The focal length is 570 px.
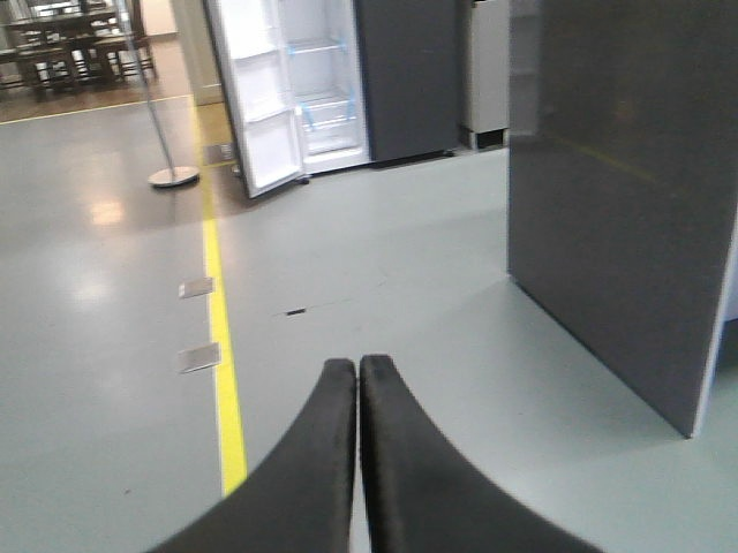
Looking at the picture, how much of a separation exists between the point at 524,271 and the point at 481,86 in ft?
4.840

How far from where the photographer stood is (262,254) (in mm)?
2212

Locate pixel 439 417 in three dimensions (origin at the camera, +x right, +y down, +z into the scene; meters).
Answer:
(0.197, 0.383, 1.330)

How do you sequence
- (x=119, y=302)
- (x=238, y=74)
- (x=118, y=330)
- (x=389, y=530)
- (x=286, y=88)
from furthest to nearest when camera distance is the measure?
(x=286, y=88), (x=238, y=74), (x=119, y=302), (x=118, y=330), (x=389, y=530)

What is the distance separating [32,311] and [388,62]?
1.843 m

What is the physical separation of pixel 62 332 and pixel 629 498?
1.685 metres

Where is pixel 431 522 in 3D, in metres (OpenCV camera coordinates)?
(0.008, 0.029, 0.063)

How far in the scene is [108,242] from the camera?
2.490 metres

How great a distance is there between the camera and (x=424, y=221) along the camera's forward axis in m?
2.303

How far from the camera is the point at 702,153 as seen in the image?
3.357ft

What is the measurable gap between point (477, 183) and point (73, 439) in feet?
6.187

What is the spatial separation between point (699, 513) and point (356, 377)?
122.2 cm

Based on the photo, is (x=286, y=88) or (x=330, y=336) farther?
(x=286, y=88)

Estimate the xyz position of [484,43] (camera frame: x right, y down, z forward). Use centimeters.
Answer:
(63.9, -103.6, 281.7)

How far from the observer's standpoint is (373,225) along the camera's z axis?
91.54 inches

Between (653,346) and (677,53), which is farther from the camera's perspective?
(653,346)

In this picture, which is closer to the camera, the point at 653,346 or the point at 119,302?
the point at 653,346

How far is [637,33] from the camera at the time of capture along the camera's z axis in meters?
1.104

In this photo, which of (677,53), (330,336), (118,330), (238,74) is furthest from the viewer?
(238,74)

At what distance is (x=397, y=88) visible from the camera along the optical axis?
2.784 metres

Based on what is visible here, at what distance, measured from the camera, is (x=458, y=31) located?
9.354 ft

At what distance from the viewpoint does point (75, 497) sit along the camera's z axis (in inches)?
49.27

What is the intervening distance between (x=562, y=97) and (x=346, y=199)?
1.354 m
